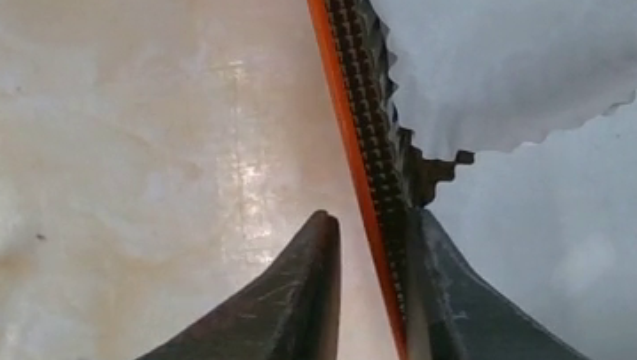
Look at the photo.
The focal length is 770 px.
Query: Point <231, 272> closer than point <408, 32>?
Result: no
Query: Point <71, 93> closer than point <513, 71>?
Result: no
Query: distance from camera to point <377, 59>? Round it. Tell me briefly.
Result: 0.16 m from the camera.
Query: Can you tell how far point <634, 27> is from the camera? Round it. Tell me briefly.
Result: Roughly 0.16 m.
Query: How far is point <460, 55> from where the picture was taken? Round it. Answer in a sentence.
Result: Point <460, 55> sits about 0.16 m away.
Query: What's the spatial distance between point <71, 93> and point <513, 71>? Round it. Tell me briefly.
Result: ~0.11 m
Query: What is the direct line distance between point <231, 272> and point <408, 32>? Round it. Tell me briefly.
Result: Straight line: 0.08 m.
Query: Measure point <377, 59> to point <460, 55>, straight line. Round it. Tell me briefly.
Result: Just about 0.02 m.
